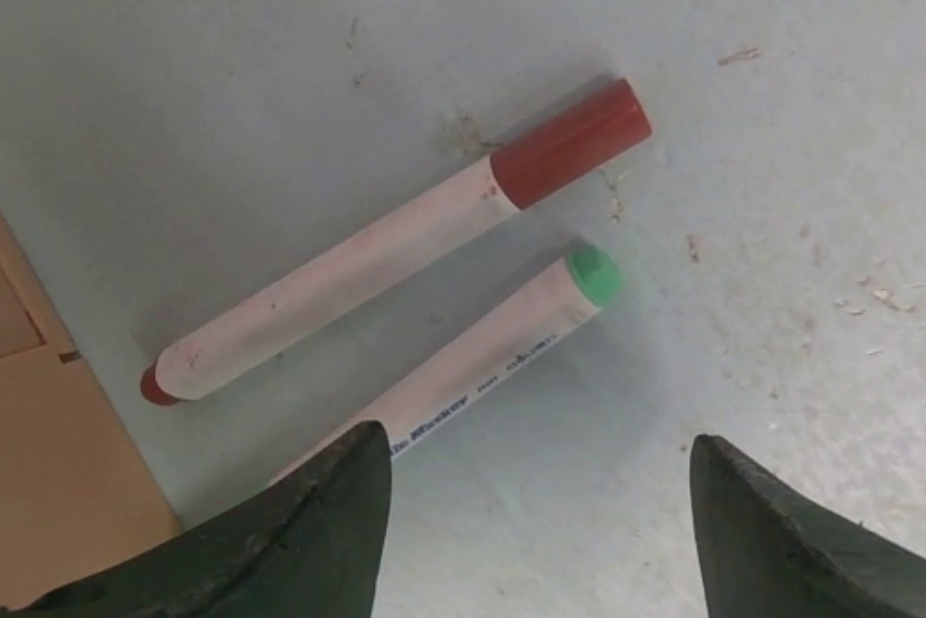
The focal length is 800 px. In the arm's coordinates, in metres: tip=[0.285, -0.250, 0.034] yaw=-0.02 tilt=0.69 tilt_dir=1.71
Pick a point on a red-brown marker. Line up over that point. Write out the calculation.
Red-brown marker: at (514, 176)
Spot straight below the gripper: (551, 414)
Offset right in the image ≈ -0.005 m
Offset up in the image ≈ 0.050 m
Image right, in the arm's axes = (cos(yaw), sin(yaw)) = (cos(-0.02), sin(-0.02)) = (1.000, -0.020)
Image up, in the arm's axes = (-sin(yaw), cos(yaw)) = (0.020, 1.000)
Move = offset right × image right + offset up × image up = -0.005 × (1.000, -0.020) + 0.050 × (0.020, 1.000) = (-0.004, 0.050) m
Goal = tip + move = (0.285, -0.250) + (-0.004, 0.050) = (0.281, -0.200) m
Distance to move = √((-0.004)² + 0.050²) = 0.050 m
Lined up before the move (within 0.02 m)? 0.050 ≥ 0.02, so no
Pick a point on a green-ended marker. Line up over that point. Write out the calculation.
Green-ended marker: at (575, 287)
Spot straight below the gripper: (551, 414)
Offset right in the image ≈ 0.006 m
Offset up in the image ≈ 0.028 m
Image right, in the arm's axes = (cos(yaw), sin(yaw)) = (cos(-0.02), sin(-0.02)) = (1.000, -0.020)
Image up, in the arm's axes = (-sin(yaw), cos(yaw)) = (0.020, 1.000)
Move = offset right × image right + offset up × image up = 0.006 × (1.000, -0.020) + 0.028 × (0.020, 1.000) = (0.007, 0.028) m
Goal = tip + move = (0.285, -0.250) + (0.007, 0.028) = (0.292, -0.222) m
Distance to move = √(0.007² + 0.028²) = 0.029 m
Lined up before the move (within 0.02 m)? 0.029 ≥ 0.02, so no
